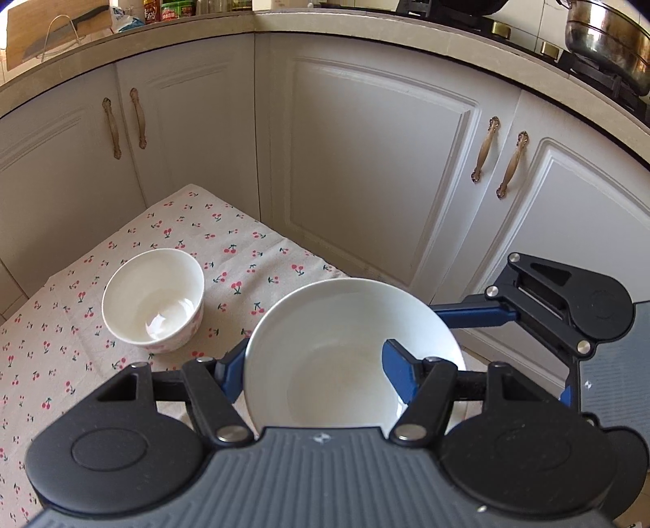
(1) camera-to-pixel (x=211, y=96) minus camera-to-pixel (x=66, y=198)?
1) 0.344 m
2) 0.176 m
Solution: 2
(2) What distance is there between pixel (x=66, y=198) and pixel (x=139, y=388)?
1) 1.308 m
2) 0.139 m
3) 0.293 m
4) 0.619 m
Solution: 4
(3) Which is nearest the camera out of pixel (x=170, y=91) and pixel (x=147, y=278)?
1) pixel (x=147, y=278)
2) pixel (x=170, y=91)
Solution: 1
